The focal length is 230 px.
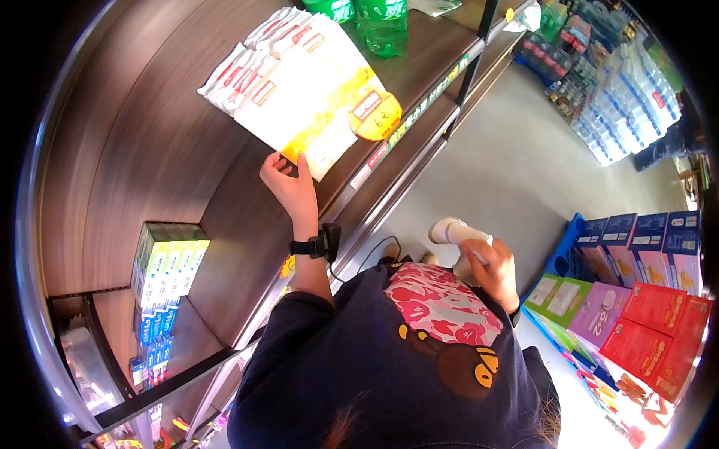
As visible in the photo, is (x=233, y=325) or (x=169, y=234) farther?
(x=233, y=325)

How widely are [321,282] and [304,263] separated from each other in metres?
0.045

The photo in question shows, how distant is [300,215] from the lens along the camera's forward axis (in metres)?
0.369

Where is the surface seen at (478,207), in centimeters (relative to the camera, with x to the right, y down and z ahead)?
(64.6, -19.2, 122.2)

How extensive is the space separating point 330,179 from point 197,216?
0.404m

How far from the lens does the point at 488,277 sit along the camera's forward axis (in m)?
0.337

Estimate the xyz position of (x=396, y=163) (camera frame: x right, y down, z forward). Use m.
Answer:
(0.122, -0.323, 0.926)

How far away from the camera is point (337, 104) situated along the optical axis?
1.278 ft

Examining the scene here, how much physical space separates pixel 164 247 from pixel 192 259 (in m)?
0.124

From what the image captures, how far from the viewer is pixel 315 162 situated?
441mm

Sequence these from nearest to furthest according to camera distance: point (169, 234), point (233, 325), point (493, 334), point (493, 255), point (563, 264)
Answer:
1. point (493, 334)
2. point (493, 255)
3. point (169, 234)
4. point (233, 325)
5. point (563, 264)

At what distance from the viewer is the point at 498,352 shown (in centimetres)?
19.8

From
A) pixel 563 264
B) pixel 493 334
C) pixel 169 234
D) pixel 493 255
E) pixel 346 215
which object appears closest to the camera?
pixel 493 334

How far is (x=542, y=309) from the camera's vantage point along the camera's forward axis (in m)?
0.910

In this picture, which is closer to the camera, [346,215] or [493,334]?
[493,334]

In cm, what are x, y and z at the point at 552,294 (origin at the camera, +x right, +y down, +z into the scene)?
(96.6, 27.9, 88.7)

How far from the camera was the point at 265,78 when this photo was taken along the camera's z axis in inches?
11.32

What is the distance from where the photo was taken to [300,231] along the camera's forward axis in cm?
37.4

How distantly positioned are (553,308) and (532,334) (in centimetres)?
47.8

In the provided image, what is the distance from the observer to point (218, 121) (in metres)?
0.387

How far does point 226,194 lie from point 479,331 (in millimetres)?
614

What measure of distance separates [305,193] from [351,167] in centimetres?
14.7
